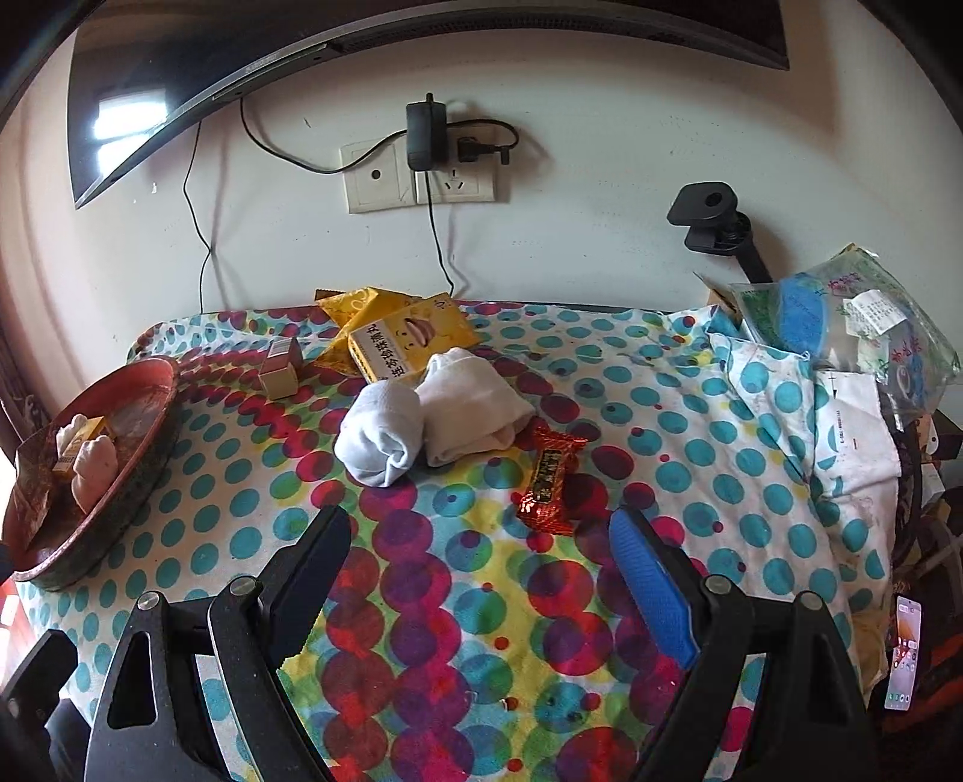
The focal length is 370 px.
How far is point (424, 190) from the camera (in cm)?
34.7
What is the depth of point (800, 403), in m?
0.203
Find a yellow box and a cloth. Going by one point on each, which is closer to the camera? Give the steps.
Yellow box: at (396, 346), depth: about 25.7 cm
Cloth: at (473, 411), depth: about 22.0 cm
Depths: 22.0 < 25.7
Answer: cloth
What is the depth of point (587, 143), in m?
0.297
